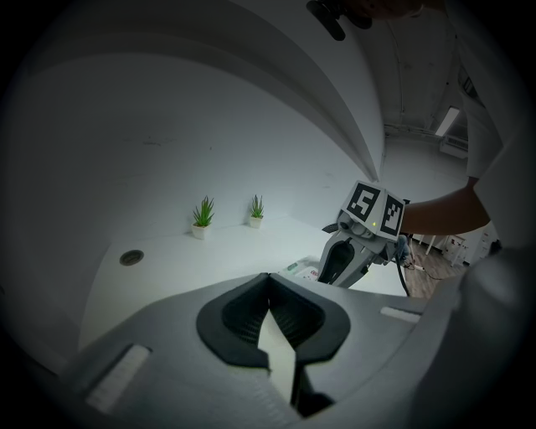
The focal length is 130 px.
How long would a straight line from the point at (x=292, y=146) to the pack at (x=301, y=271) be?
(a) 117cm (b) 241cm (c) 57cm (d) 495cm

c

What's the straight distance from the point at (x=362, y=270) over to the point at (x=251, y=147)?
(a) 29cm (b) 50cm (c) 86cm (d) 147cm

b

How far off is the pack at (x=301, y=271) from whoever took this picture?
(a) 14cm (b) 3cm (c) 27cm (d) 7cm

c

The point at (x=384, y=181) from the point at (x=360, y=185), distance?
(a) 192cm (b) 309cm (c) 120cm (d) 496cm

d

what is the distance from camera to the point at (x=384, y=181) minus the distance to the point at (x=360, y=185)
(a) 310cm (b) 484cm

a

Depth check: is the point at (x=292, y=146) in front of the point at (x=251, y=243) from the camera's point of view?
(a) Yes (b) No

b

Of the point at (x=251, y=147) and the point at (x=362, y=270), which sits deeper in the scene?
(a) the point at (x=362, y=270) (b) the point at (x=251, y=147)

b

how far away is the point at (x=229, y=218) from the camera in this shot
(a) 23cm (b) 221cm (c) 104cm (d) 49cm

d

